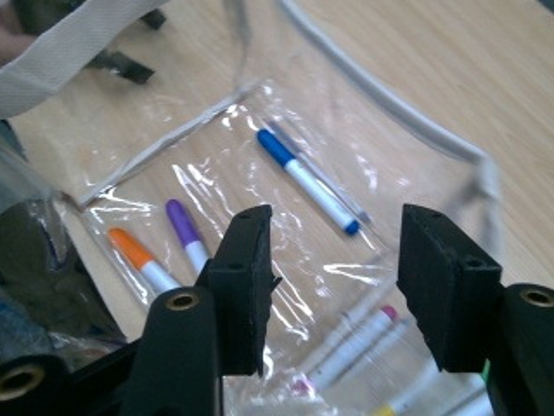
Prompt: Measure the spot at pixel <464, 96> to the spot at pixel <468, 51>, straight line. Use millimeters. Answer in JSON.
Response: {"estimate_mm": 67}

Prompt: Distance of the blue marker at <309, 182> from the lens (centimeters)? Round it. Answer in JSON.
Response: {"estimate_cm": 34}

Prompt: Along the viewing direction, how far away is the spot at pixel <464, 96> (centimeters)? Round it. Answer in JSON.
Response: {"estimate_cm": 40}

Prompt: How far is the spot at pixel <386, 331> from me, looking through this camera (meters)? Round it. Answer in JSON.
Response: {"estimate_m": 0.30}

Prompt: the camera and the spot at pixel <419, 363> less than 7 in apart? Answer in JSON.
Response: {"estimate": false}

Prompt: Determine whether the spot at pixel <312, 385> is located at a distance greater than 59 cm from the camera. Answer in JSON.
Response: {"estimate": false}

